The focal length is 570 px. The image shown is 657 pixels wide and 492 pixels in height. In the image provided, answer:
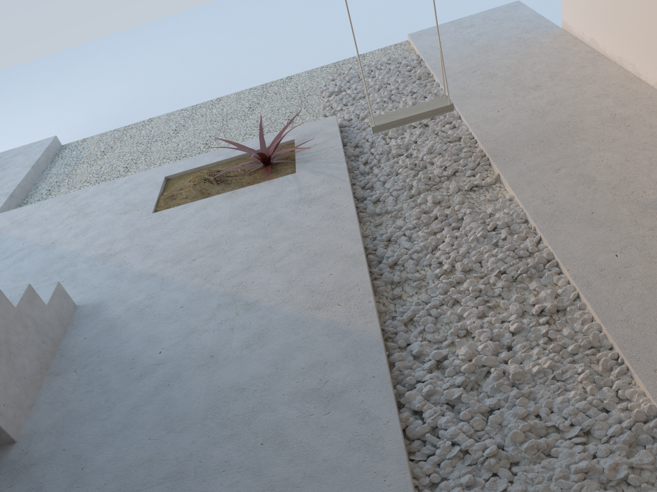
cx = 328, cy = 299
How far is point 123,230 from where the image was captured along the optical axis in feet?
12.3

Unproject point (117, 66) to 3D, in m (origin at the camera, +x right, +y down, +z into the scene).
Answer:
(-4.11, -4.54, 11.05)

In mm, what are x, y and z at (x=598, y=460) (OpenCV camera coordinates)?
(861, 513, 1802)

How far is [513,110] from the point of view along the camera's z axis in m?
3.69

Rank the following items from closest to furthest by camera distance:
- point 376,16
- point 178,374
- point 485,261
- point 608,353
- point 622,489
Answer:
point 622,489 → point 608,353 → point 178,374 → point 485,261 → point 376,16

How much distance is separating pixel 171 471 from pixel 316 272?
3.84 ft

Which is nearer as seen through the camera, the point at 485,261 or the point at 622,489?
the point at 622,489

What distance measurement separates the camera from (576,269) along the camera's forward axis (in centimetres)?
242

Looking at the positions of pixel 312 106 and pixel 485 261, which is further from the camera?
pixel 312 106

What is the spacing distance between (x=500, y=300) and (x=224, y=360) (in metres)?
1.24

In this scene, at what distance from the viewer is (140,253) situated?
3.45 meters

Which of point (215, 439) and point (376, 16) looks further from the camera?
point (376, 16)

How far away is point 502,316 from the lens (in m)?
2.37

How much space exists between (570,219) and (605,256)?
1.06 feet

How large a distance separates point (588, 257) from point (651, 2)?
6.02 feet

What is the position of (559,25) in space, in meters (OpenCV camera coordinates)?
(2.65, -3.15, 6.51)

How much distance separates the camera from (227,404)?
7.51ft

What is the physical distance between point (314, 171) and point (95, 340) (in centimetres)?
169

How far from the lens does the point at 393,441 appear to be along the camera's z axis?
6.39 feet

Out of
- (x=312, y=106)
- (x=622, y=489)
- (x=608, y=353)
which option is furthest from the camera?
(x=312, y=106)

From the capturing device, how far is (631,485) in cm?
173

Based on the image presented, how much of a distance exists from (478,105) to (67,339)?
2.99m

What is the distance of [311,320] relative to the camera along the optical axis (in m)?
2.54
